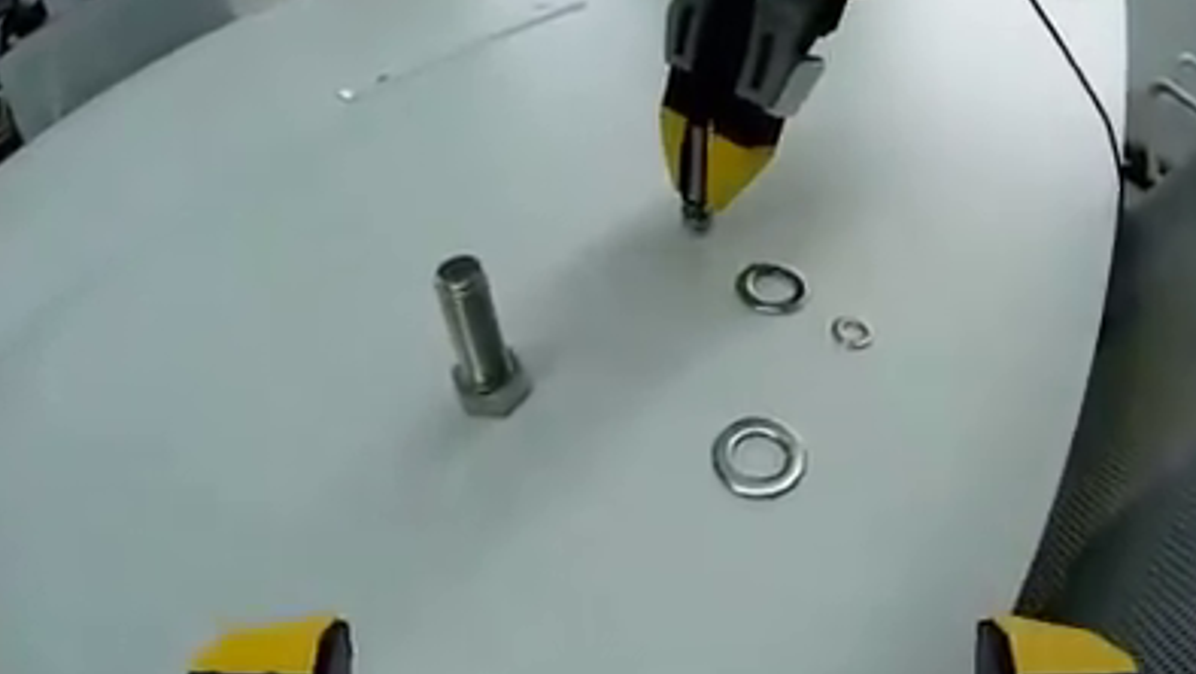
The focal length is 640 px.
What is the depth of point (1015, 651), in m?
0.09
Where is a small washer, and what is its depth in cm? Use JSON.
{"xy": [754, 487], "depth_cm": 23.6}
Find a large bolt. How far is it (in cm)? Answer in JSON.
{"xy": [493, 384], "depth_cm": 25.5}
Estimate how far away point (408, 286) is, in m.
0.32
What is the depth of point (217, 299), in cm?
31.7
